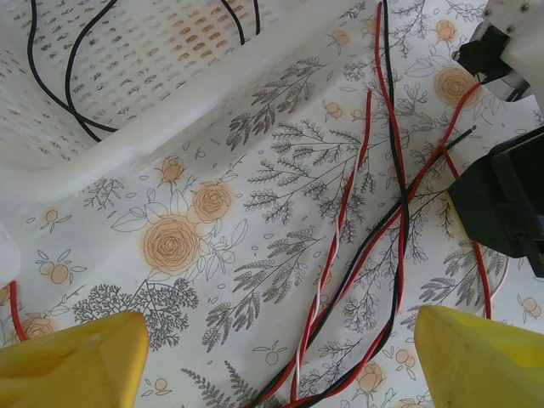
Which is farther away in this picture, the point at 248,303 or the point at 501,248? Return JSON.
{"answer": "point at 248,303"}

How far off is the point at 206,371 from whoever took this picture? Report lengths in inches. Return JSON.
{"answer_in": 8.5}

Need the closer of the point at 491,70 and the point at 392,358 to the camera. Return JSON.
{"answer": "point at 491,70"}

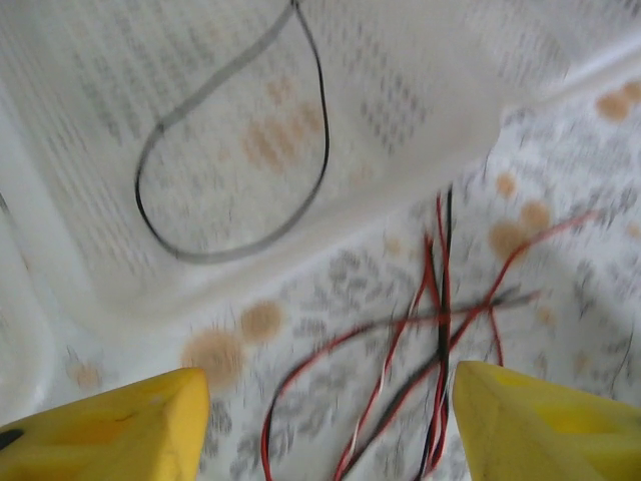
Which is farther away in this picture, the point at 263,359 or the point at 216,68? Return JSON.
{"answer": "point at 216,68"}

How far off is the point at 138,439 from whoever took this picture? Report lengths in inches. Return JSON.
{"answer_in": 2.5}

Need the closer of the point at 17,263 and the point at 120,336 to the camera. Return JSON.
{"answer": "point at 17,263"}

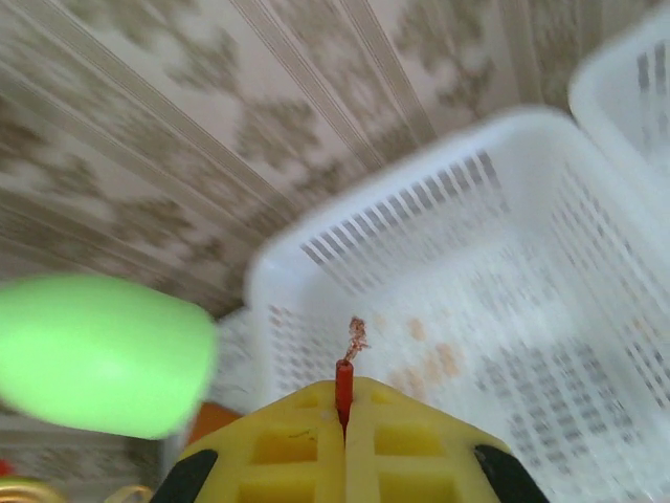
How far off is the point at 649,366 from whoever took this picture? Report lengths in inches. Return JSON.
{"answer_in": 9.6}

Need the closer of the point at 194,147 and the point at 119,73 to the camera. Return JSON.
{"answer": "point at 119,73"}

